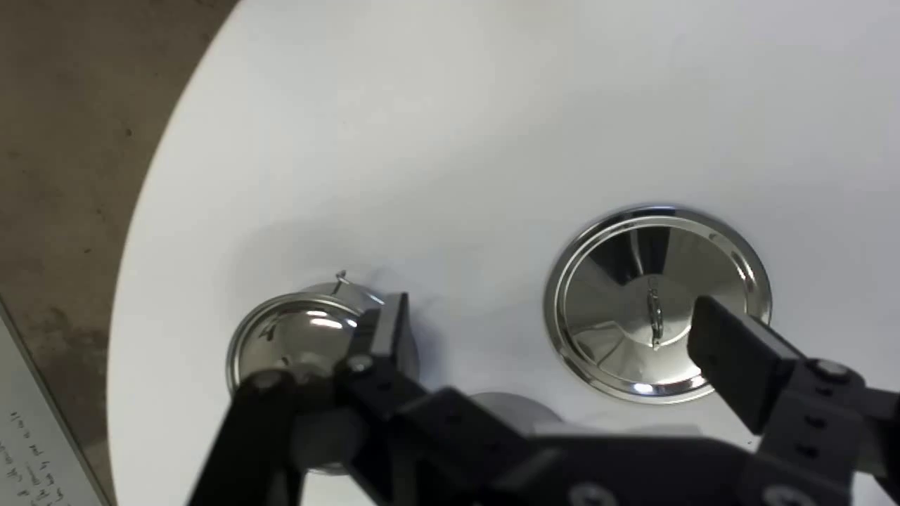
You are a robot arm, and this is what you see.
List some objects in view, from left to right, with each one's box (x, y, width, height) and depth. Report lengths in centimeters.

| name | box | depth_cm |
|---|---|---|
| small metal pot | [226, 271, 192, 123] | 24.8 |
| round metal lid | [544, 207, 227, 196] | 25.1 |

